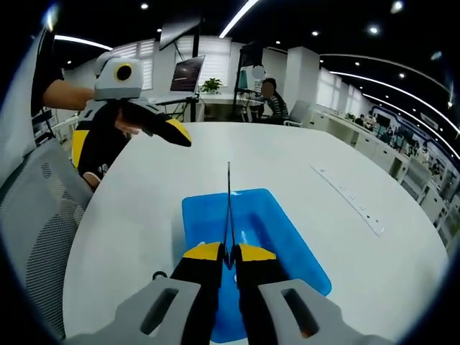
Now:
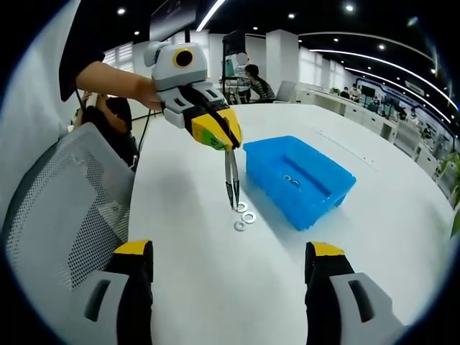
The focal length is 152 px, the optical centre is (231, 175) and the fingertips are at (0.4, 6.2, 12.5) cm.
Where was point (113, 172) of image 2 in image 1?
[72, 191]
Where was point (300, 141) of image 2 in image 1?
[274, 199]
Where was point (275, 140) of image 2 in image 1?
[240, 194]
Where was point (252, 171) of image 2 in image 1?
[187, 235]
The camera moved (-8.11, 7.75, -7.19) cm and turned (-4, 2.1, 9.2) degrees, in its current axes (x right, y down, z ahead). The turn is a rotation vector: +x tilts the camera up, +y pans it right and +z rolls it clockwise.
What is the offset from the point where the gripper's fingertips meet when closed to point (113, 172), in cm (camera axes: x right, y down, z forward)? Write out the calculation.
In image 1: (72, 191)
Lens distortion: too large to triangulate
Estimated depth ≈ 23.3 cm
Right of the camera ≈ -23.2 cm
Down from the camera ≈ -0.5 cm
From the fingertips = (right, down, depth) − fingertips = (-23.2, -0.5, 23.3) − (0.4, 6.2, 12.5) = (-23.6, -6.7, 10.8) cm
Would closing now pinch that exact spot? no
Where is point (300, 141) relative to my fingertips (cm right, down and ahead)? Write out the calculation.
In image 1: (274, 199)
Lens distortion: too large to triangulate
Estimated depth ≈ 27.1 cm
Right of the camera ≈ 13.7 cm
Down from the camera ≈ -6.7 cm
From the fingertips = (right, down, depth) − fingertips = (13.7, -6.7, 27.1) − (0.4, 6.2, 12.5) = (13.3, -12.9, 14.6) cm
Would closing now pinch that exact spot? no
